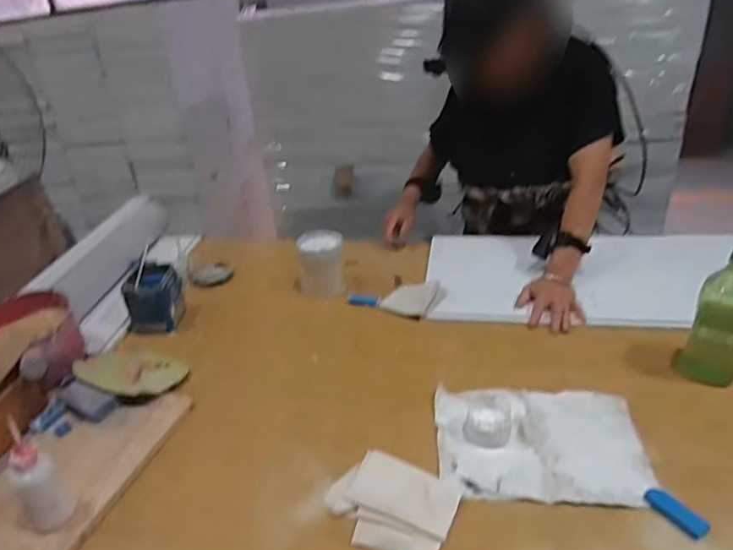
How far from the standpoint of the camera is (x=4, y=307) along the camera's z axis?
1029 millimetres

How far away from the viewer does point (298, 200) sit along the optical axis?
195.3 centimetres

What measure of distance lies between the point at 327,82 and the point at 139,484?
4.661 ft

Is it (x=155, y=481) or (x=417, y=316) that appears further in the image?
(x=417, y=316)

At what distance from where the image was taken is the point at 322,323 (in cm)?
109.3

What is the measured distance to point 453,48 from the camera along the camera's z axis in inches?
46.96

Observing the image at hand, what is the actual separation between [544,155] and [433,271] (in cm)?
34.6

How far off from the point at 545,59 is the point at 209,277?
2.858ft

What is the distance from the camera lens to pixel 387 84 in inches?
71.60

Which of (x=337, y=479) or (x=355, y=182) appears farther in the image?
(x=355, y=182)

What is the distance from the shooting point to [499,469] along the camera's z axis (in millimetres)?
739

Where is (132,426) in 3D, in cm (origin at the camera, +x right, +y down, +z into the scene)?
(-37.8, 24.5, 83.7)

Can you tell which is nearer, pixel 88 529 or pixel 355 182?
pixel 88 529

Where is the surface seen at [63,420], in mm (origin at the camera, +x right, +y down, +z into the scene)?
(-502, 241, 851)

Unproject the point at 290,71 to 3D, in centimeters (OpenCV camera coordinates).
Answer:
(-24.8, -65.6, 175.0)

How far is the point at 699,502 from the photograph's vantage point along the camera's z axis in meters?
0.68

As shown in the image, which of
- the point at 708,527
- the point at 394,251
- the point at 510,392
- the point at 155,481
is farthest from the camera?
the point at 394,251

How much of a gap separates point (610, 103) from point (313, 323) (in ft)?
2.46

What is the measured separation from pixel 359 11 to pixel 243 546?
155.0 cm

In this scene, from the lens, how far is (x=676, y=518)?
2.147 ft

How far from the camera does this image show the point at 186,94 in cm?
211.9

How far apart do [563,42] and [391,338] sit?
0.66m

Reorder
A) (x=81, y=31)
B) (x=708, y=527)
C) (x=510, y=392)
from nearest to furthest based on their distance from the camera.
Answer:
(x=708, y=527), (x=510, y=392), (x=81, y=31)
